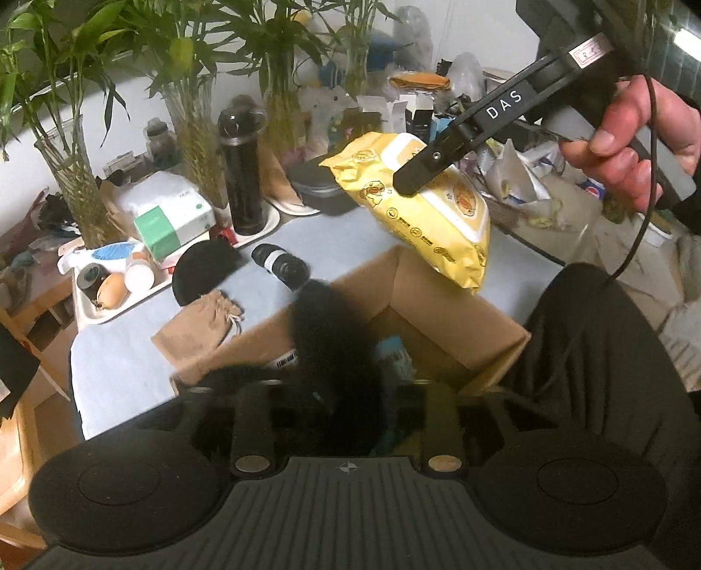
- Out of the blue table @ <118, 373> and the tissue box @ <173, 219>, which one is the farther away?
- The tissue box.
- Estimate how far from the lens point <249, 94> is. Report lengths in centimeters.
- 92.2 centimetres.
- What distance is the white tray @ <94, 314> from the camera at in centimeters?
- 43.2 centimetres.
